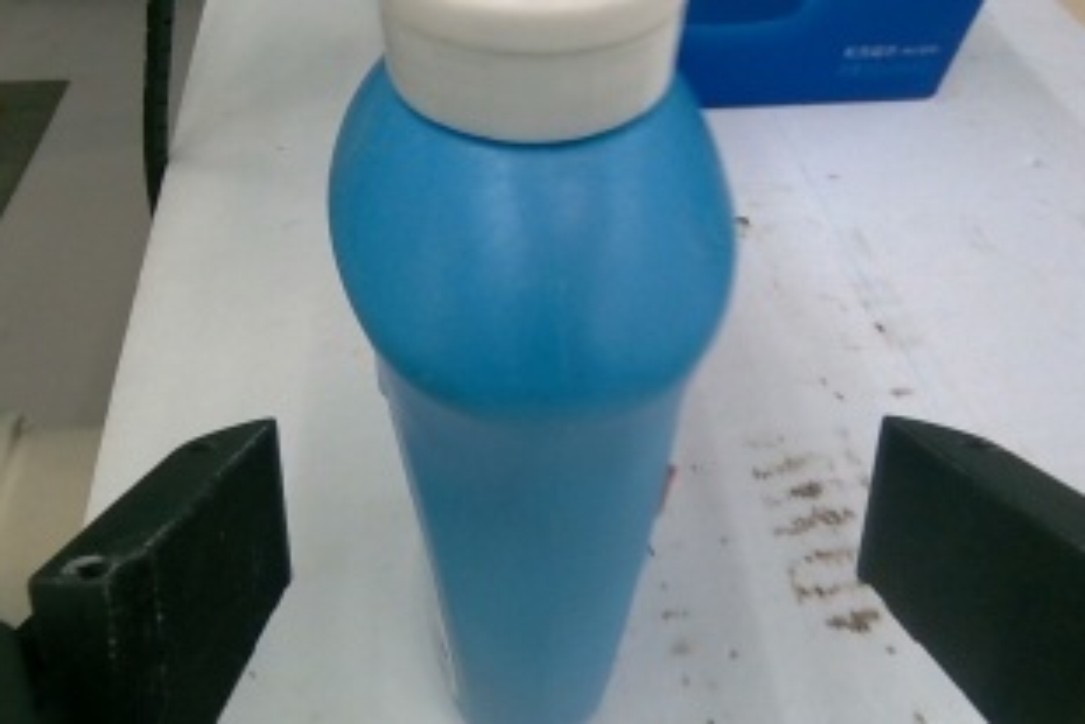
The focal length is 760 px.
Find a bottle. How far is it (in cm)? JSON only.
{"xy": [530, 218], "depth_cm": 7.9}
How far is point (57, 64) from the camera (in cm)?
160.2
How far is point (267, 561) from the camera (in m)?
0.093
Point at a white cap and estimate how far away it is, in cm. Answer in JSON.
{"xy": [526, 71], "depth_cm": 7.2}
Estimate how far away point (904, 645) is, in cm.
22.0
